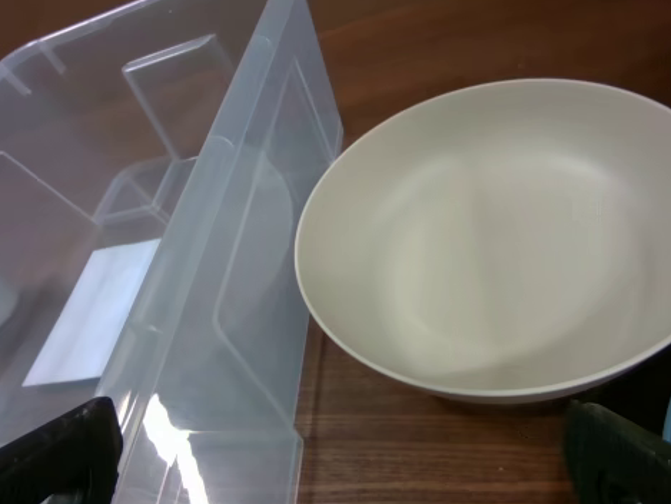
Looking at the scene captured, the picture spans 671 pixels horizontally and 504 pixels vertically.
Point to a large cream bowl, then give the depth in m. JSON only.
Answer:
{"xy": [514, 241], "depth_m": 0.257}

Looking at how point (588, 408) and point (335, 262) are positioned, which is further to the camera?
point (335, 262)

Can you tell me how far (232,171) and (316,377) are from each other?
0.382 feet

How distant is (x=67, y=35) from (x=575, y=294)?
0.414 meters

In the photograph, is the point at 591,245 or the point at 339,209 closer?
the point at 591,245

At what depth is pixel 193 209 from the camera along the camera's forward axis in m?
0.174

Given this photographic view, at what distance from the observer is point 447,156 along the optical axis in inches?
12.09

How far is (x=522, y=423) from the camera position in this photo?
195 mm

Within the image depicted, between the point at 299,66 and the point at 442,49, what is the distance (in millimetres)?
200

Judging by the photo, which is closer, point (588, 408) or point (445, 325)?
point (588, 408)

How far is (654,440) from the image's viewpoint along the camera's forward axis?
7.1 centimetres

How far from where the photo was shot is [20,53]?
0.388 metres

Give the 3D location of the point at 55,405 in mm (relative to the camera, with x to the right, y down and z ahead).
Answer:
(-177, 97, 298)

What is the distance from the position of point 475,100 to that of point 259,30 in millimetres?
138

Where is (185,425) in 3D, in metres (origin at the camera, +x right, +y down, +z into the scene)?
(-0.048, 0.056, 0.152)

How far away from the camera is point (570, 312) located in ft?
0.715

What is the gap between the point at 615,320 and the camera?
206 mm

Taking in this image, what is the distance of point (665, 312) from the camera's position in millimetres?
184
